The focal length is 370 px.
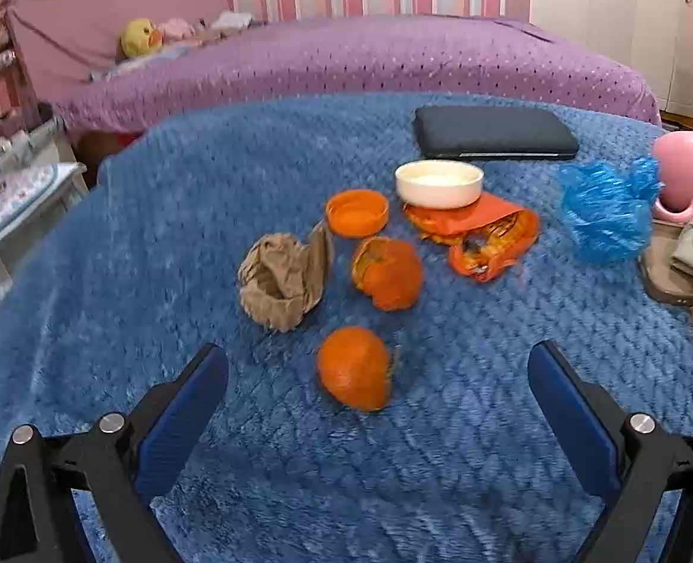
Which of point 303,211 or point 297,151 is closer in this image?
point 303,211

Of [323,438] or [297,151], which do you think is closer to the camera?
[323,438]

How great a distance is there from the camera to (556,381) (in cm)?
8.6

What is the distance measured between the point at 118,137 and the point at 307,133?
3.553 feet

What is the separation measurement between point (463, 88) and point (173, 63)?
3.517 ft

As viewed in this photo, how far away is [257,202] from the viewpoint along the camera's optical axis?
0.860 ft

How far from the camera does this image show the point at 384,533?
0.10 metres

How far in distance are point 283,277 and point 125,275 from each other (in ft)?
0.42

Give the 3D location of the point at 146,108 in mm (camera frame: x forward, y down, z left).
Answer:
(950, -526, 648)

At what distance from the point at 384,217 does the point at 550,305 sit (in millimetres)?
115

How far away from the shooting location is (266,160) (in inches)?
12.00

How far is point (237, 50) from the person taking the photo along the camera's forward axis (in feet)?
3.67

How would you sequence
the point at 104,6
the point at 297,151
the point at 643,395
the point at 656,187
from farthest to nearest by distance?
1. the point at 104,6
2. the point at 297,151
3. the point at 656,187
4. the point at 643,395

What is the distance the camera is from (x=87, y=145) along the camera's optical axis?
3.467 feet

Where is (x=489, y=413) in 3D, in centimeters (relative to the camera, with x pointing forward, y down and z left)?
(13.8, 5.6, -5.8)

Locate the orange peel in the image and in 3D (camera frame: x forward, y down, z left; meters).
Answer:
(356, 369), at (0.141, 0.034, -0.003)

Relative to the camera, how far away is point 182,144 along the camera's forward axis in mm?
344

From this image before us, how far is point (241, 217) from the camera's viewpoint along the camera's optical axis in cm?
25.0
